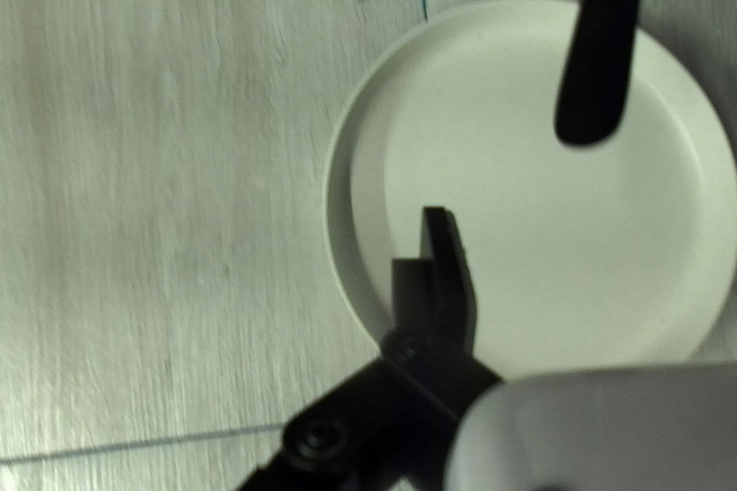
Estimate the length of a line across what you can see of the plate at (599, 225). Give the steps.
Physical span ≈ 24.7 cm
Opposite edges: (325, 205), (735, 164)
Span in the image = √((735 - 325)² + (205 - 164)²) = 412 px
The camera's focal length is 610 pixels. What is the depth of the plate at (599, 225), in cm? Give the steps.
Distance = focal length × physical span / span in the image = 610 × 24.7 / 412 = 36.6 cm
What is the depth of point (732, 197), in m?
0.37
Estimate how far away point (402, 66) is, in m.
0.38
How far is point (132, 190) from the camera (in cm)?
37.2
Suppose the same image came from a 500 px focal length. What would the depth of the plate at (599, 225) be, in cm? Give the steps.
Distance = focal length × physical span / span in the image = 500 × 24.7 / 412 = 30.0 cm
